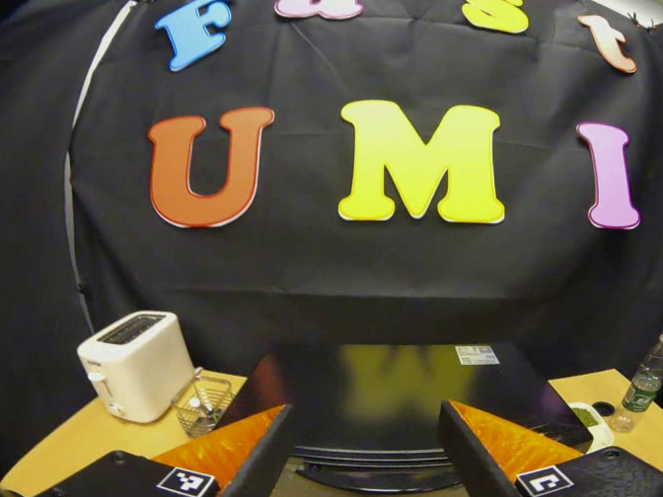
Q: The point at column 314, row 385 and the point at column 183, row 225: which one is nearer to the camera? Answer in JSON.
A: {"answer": "point at column 314, row 385"}
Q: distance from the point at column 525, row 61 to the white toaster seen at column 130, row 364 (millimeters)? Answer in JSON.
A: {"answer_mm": 1063}
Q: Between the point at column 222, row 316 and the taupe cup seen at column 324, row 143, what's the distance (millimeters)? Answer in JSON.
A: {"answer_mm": null}
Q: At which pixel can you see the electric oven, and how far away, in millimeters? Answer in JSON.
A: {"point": [390, 403], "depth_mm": 247}
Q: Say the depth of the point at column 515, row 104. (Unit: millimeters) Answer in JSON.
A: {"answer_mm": 555}
